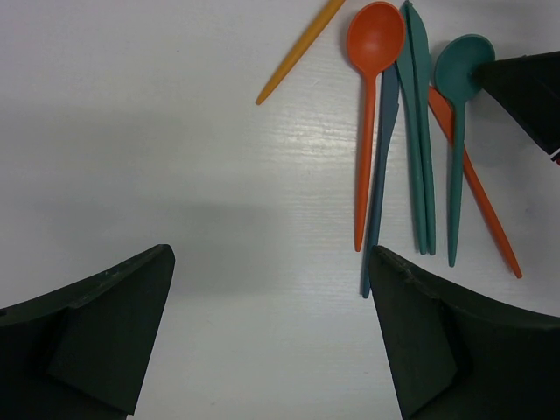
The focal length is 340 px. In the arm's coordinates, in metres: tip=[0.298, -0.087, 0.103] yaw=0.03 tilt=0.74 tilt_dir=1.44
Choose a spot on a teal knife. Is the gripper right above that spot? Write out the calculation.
Teal knife: pixel (413, 132)
Where the gripper would land: (255, 214)
Error right in the picture ~ 0.120 m
Error up in the picture ~ 0.059 m
Picture right, in the arm's axes = (cos(yaw), sin(yaw)) = (cos(0.03), sin(0.03)) = (1.000, 0.030)
Picture up, in the arm's axes = (-sin(yaw), cos(yaw)) = (-0.030, 1.000)
Move = error right * picture right + error up * picture up = 0.120 * (1.000, 0.030) + 0.059 * (-0.030, 1.000) = (0.118, 0.063) m
Target = tip + move = (0.298, -0.087) + (0.118, 0.063) = (0.416, -0.024) m
Distance to move = sqrt(0.118**2 + 0.063**2) = 0.134 m
Lined up (within 0.02 m)? 0.134 >= 0.02, so no
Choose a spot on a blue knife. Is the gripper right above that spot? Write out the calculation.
Blue knife: pixel (378, 192)
Where the gripper would land: (255, 214)
Error right in the picture ~ 0.093 m
Error up in the picture ~ 0.014 m
Picture right, in the arm's axes = (cos(yaw), sin(yaw)) = (cos(0.03), sin(0.03)) = (1.000, 0.030)
Picture up, in the arm's axes = (-sin(yaw), cos(yaw)) = (-0.030, 1.000)
Move = error right * picture right + error up * picture up = 0.093 * (1.000, 0.030) + 0.014 * (-0.030, 1.000) = (0.093, 0.017) m
Target = tip + move = (0.298, -0.087) + (0.093, 0.017) = (0.391, -0.070) m
Distance to move = sqrt(0.093**2 + 0.017**2) = 0.095 m
Lined up (within 0.02 m)? 0.095 >= 0.02, so no
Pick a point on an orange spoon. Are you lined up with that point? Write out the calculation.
Orange spoon: pixel (372, 52)
Where the gripper would land: (255, 214)
Error right in the picture ~ 0.083 m
Error up in the picture ~ 0.114 m
Picture right, in the arm's axes = (cos(yaw), sin(yaw)) = (cos(0.03), sin(0.03)) = (1.000, 0.030)
Picture up, in the arm's axes = (-sin(yaw), cos(yaw)) = (-0.030, 1.000)
Move = error right * picture right + error up * picture up = 0.083 * (1.000, 0.030) + 0.114 * (-0.030, 1.000) = (0.080, 0.116) m
Target = tip + move = (0.298, -0.087) + (0.080, 0.116) = (0.378, 0.029) m
Distance to move = sqrt(0.080**2 + 0.116**2) = 0.141 m
Lined up (within 0.02 m)? 0.141 >= 0.02, so no
